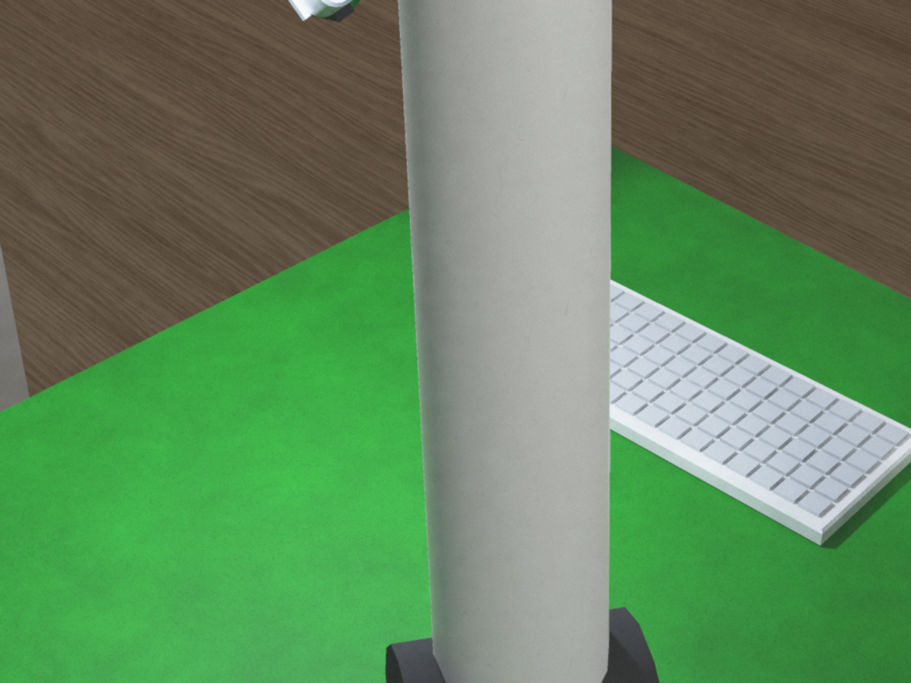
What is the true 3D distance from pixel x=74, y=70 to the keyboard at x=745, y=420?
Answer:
266.0 centimetres
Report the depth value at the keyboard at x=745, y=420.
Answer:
120.8 centimetres
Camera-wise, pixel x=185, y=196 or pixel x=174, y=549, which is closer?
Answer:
pixel x=174, y=549
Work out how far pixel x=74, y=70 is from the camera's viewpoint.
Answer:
360.2 centimetres
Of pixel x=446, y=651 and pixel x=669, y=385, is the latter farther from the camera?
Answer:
yes
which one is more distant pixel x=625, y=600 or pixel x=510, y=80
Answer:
pixel x=625, y=600
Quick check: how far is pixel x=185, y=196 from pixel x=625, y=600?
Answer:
225.1 centimetres
